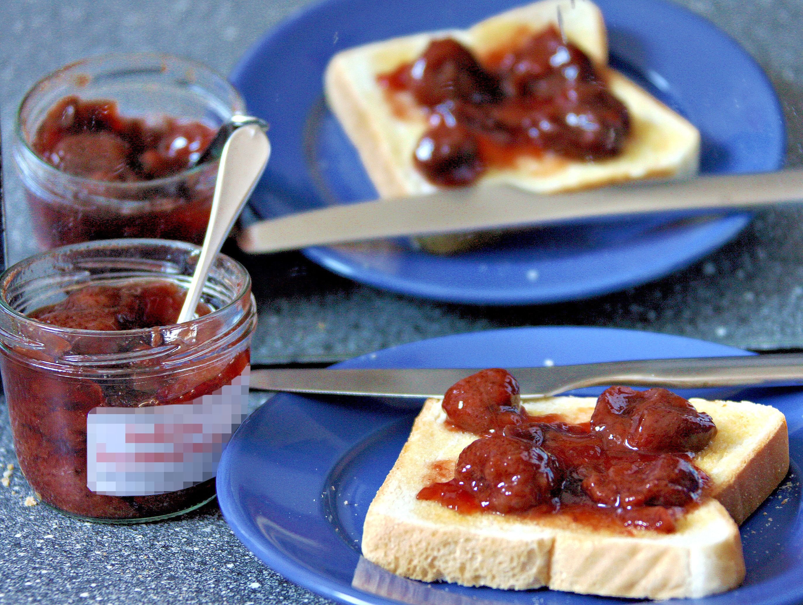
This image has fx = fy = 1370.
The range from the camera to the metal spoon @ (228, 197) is 42.8 cm.
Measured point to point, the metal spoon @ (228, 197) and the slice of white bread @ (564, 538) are 15.5 cm apart.
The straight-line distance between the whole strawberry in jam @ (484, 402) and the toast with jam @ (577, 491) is 4.4 cm.
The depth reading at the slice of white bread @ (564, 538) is 35.0 cm.
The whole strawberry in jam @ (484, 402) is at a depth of 39.7 cm.
